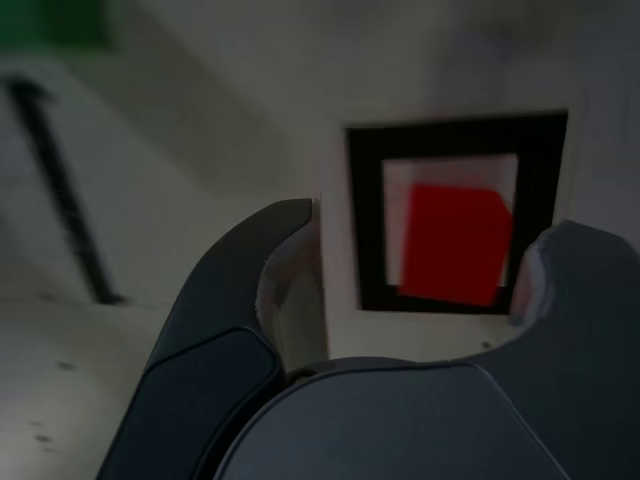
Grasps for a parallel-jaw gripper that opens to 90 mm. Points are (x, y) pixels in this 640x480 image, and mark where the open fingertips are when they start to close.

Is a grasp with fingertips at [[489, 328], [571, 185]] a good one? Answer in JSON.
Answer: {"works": false, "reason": "misses"}

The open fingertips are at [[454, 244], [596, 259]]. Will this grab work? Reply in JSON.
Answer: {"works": false, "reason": "finger_hits_object"}

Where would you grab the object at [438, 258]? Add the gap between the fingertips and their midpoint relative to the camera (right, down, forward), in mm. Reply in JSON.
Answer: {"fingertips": [[383, 235], [518, 247]], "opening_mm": 65, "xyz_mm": [66, 0, 194]}

